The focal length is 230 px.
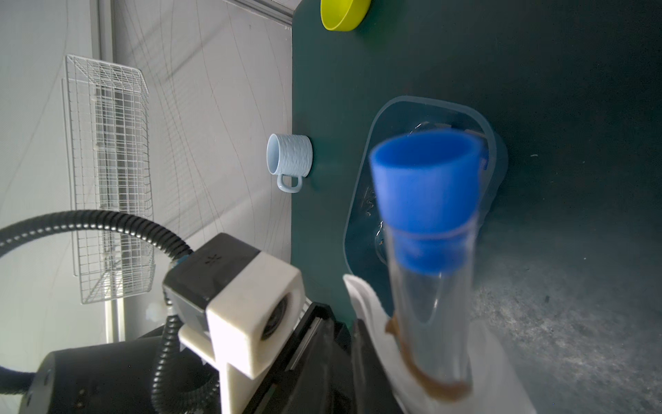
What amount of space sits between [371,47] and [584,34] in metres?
0.28

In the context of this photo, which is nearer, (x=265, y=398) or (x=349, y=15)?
(x=265, y=398)

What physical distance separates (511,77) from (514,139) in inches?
2.38

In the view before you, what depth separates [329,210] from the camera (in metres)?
0.51

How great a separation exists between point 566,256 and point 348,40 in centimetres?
46.0

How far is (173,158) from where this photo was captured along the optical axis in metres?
0.54

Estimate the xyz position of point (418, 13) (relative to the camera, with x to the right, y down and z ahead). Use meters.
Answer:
(0.115, -0.250, 0.328)

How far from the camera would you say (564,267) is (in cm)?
20.8

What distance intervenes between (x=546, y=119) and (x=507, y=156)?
0.141ft

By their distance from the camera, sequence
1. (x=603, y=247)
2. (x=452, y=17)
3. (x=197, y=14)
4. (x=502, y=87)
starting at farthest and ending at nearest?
(x=197, y=14), (x=452, y=17), (x=502, y=87), (x=603, y=247)

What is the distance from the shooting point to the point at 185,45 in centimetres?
53.8

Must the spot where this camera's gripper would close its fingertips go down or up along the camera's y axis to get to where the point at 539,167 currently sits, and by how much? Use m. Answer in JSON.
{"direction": "up", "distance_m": 0.083}

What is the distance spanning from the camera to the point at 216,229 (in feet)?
1.98

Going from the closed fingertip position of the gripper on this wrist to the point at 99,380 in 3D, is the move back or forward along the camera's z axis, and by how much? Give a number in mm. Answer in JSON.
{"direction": "forward", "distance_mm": 19}

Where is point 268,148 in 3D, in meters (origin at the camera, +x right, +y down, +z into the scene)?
(-0.171, -0.127, 0.580)

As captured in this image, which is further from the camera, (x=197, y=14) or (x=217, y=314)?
(x=197, y=14)

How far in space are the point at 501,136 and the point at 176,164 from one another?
63.3 centimetres

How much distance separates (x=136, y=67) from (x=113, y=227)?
0.57m

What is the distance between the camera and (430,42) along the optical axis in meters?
0.31

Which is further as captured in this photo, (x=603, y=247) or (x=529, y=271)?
(x=529, y=271)

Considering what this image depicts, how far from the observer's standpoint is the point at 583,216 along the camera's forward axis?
19.9 centimetres

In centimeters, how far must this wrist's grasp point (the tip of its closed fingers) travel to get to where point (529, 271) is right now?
22.9

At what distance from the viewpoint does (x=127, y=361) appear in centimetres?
12.3

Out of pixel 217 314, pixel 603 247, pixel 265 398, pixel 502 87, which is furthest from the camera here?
pixel 502 87

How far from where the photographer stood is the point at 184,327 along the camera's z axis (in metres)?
0.10

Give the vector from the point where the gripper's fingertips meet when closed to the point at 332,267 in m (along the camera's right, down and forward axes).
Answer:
(-0.015, 0.081, 0.412)

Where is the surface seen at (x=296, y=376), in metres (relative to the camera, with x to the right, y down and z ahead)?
(-0.013, 0.052, 0.074)
